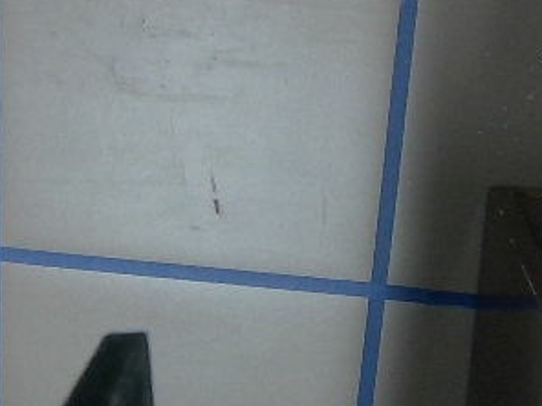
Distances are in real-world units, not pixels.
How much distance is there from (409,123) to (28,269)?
25.0 centimetres

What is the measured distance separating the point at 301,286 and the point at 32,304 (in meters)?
0.17

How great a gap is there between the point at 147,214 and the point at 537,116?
0.786ft

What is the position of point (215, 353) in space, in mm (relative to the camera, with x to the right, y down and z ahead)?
(-34, 93, 539)

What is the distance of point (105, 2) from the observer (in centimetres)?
49.6

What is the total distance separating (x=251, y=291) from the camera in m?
0.53

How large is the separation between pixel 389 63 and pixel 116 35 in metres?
0.16

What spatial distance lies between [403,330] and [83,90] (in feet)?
0.79

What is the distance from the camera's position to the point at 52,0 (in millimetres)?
500

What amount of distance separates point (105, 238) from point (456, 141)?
221 millimetres

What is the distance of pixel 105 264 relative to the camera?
53.4 cm

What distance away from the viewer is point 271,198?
20.16 inches

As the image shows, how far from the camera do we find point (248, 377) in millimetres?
540

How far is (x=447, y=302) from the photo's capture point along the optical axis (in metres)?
0.52

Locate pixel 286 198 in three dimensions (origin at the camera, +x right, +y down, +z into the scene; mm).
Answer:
(10, -3, 511)

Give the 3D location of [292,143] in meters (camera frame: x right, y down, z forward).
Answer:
(0.013, -0.035, 0.503)

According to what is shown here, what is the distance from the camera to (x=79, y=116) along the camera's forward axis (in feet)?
1.69

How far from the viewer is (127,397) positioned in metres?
0.13
